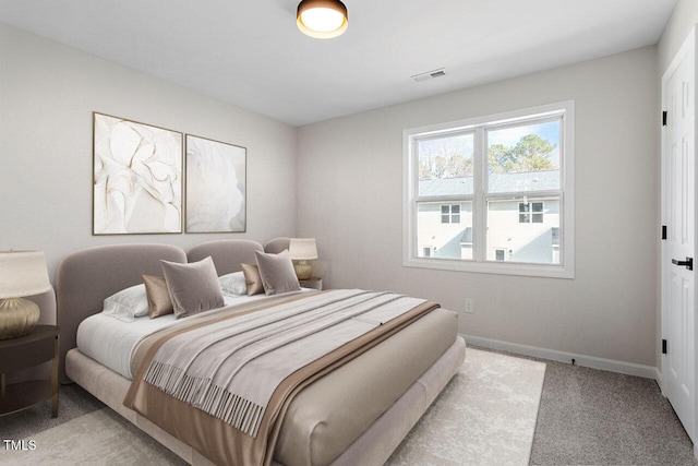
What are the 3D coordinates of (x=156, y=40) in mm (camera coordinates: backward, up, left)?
(-2682, 1491, 1495)

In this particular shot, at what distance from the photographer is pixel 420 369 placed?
2135 mm

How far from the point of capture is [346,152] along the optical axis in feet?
14.9

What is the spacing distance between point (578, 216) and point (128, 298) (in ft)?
12.6

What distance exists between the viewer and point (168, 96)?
3414 millimetres

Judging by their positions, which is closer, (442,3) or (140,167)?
(442,3)

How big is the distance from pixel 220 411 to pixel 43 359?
58.0 inches

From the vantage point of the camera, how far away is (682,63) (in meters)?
2.16

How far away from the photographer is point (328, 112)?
14.5ft

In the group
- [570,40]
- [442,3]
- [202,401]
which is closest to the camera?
[202,401]

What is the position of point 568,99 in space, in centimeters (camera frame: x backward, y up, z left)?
(-314, 121, -200)

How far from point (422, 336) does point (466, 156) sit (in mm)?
2314

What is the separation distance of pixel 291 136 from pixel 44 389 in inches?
148

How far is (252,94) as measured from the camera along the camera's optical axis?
12.4 feet

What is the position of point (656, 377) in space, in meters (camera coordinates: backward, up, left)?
(-2.77, -1.15, -2.46)

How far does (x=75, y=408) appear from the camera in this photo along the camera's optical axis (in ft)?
7.78

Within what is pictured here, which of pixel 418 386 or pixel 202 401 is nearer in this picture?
pixel 202 401

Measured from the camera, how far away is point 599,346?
3035 mm

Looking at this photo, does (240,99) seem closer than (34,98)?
No

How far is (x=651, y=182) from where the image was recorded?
280 centimetres

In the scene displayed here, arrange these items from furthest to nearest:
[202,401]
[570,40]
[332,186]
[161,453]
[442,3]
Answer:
[332,186] > [570,40] > [442,3] > [161,453] > [202,401]

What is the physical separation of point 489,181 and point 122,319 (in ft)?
11.6

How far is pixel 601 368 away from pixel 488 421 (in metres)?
1.57
